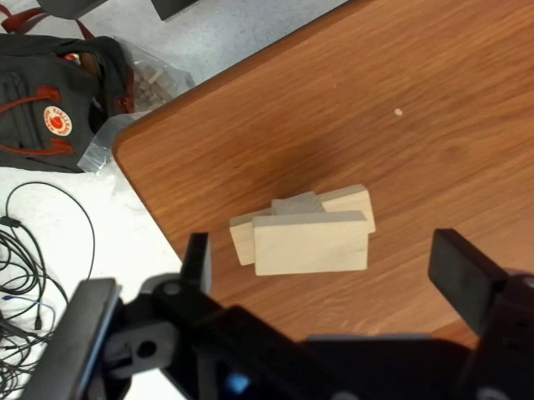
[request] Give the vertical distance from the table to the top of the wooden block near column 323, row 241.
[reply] 3.4 in.
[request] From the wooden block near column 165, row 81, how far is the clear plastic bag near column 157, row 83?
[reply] 0.7 in.
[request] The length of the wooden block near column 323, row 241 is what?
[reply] 2.2 in.
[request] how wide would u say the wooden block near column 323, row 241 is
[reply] 1.2 in.
